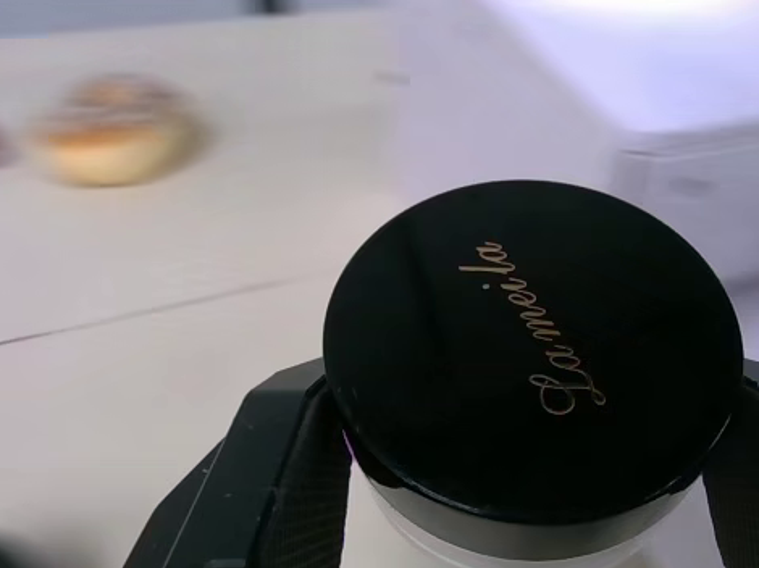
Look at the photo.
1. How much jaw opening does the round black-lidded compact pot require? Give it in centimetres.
5 centimeters
